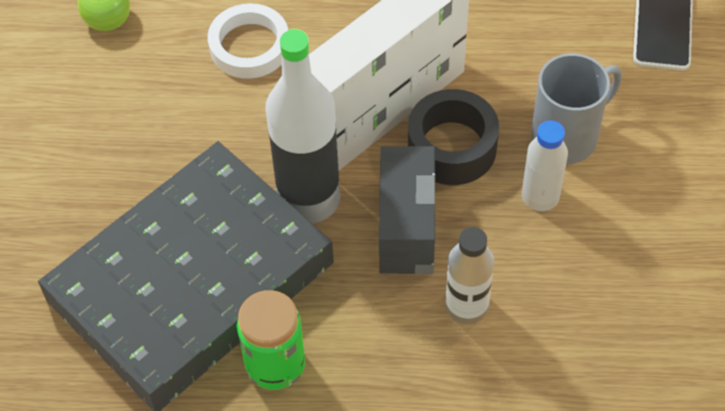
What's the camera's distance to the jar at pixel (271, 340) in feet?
4.8 feet
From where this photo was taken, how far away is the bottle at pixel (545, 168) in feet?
5.3 feet
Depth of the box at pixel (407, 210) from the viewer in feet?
5.3 feet
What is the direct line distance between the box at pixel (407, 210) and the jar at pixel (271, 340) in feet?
0.8 feet
